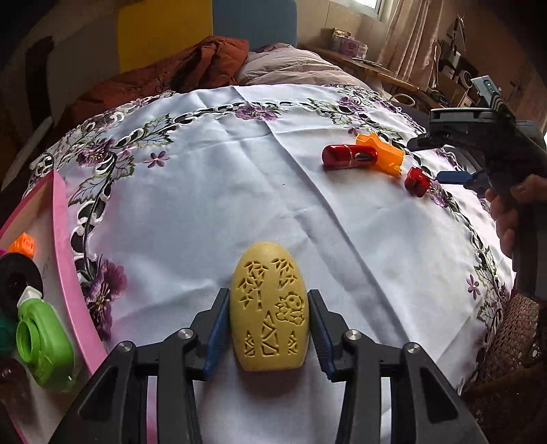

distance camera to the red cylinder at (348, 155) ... 0.19 m
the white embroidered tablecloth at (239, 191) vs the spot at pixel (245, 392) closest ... the spot at pixel (245, 392)
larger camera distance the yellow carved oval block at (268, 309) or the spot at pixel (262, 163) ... the spot at pixel (262, 163)
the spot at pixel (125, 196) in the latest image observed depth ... 0.15 m
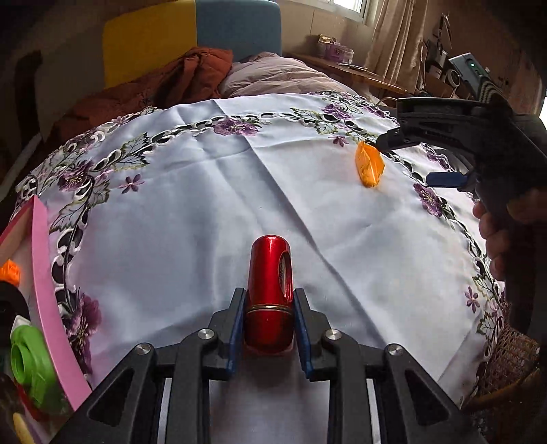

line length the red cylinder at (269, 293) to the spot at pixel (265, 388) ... 0.06 m
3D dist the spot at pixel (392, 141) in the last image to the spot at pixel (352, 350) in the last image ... 0.17 m
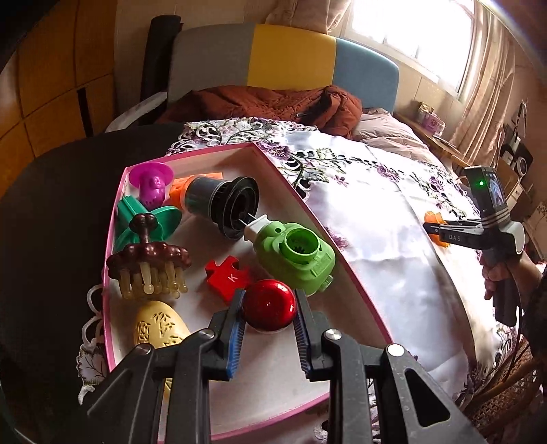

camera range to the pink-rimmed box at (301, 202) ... 0.20 m
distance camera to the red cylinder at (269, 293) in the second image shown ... 0.10 m
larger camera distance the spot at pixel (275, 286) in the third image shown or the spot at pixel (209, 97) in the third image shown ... the spot at pixel (209, 97) in the third image shown
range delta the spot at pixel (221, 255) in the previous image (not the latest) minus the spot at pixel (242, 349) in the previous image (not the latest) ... 0.03 m
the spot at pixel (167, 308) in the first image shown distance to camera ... 0.11 m
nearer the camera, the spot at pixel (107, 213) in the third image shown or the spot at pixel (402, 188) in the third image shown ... the spot at pixel (107, 213) in the third image shown
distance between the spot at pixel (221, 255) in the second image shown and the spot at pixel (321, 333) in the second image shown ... 0.09 m
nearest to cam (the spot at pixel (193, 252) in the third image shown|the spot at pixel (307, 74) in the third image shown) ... the spot at pixel (193, 252) in the third image shown
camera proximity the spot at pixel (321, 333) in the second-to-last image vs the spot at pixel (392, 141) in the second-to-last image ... the spot at pixel (321, 333) in the second-to-last image
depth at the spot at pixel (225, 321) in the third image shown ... 0.09 m
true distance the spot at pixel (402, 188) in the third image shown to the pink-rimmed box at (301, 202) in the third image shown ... 0.27 m
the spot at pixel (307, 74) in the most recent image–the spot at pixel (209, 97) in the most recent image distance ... 0.45 m
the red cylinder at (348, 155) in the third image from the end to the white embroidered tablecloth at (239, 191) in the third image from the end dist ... 0.12 m
